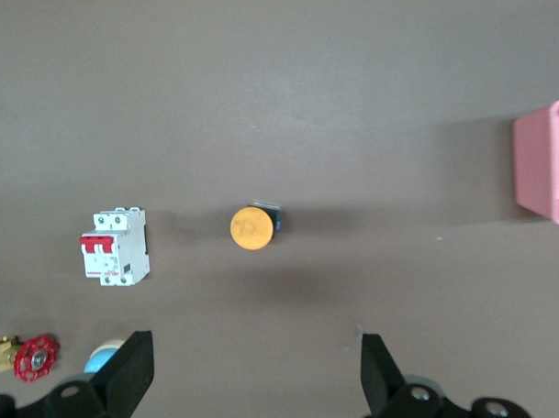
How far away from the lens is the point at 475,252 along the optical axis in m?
0.389

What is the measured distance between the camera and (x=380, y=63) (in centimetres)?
36.7

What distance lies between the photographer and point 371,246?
1.297 ft

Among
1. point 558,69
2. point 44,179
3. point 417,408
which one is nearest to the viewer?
point 417,408

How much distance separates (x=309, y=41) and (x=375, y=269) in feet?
0.838

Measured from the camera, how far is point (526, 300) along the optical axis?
39.3cm

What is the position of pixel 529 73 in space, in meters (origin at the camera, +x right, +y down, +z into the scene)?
(0.256, -0.139, 0.359)

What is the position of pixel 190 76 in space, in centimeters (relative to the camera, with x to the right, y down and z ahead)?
(-9.5, -14.2, 38.1)

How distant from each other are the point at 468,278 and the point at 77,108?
18.70 inches

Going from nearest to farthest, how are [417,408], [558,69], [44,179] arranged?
[417,408], [558,69], [44,179]

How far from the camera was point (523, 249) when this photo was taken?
1.263ft

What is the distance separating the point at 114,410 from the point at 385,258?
13.02 inches

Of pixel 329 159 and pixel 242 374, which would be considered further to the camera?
pixel 242 374

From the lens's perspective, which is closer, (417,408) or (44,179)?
(417,408)

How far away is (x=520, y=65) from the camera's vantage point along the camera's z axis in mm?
358

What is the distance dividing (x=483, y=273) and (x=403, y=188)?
0.134m

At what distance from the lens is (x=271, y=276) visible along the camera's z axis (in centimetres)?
40.8

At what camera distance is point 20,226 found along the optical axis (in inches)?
16.45

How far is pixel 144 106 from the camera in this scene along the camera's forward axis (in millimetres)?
388

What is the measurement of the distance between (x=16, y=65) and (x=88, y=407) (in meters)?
0.430

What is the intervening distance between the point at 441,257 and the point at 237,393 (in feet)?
0.965

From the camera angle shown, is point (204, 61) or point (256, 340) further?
point (256, 340)

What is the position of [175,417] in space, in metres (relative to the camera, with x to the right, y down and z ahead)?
(-0.131, 0.264, 0.443)
